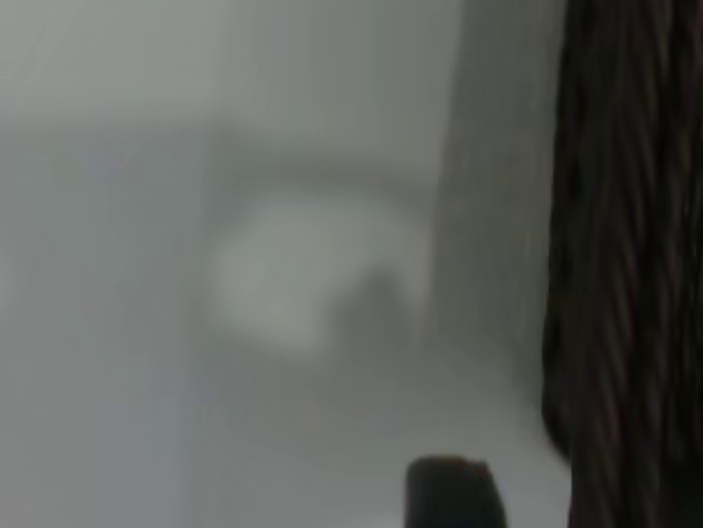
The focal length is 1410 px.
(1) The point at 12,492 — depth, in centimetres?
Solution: 36.1 centimetres
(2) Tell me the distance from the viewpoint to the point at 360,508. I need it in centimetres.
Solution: 37.5 centimetres
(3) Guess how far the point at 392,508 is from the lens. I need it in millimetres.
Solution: 377 millimetres
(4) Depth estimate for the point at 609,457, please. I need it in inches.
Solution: 10.9 inches
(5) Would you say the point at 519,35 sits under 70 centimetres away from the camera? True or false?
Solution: true
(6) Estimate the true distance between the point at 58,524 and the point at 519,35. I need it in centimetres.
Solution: 17.9 centimetres
